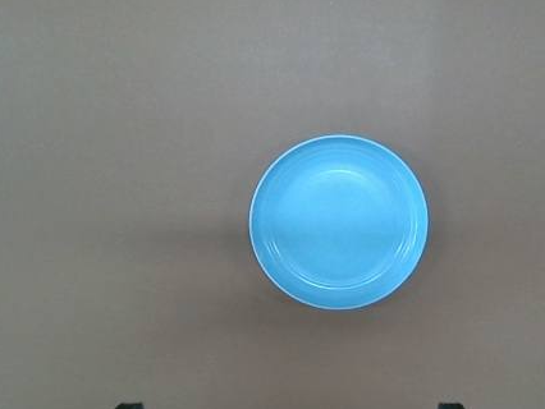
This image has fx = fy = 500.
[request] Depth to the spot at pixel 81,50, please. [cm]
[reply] 56.0
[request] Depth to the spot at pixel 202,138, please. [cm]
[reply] 56.4
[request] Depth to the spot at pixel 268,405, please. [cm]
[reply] 60.7
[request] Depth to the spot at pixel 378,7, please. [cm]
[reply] 52.7
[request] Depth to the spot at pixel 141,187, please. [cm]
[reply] 57.8
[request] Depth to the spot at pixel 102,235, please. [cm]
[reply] 59.0
